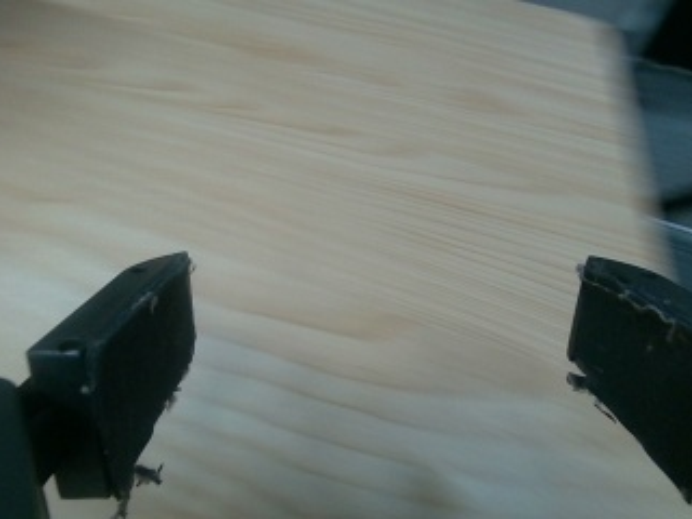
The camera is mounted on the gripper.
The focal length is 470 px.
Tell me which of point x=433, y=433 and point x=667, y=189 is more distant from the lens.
Point x=667, y=189
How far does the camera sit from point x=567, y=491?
12.6 cm
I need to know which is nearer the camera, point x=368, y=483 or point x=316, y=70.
Point x=368, y=483
